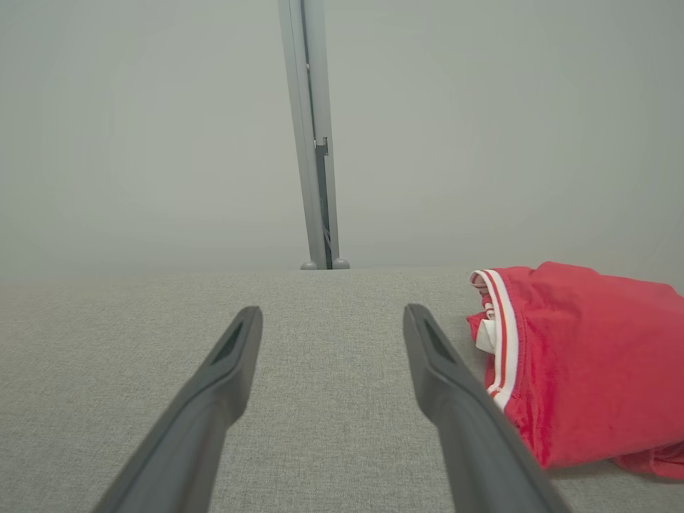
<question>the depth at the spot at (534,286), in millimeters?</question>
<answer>The spot at (534,286) lies at roughly 298 millimeters from the camera.</answer>
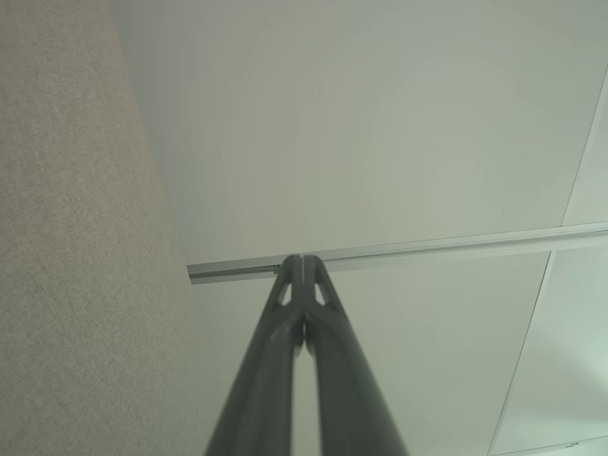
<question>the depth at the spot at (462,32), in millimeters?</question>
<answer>The spot at (462,32) lies at roughly 623 millimeters from the camera.</answer>
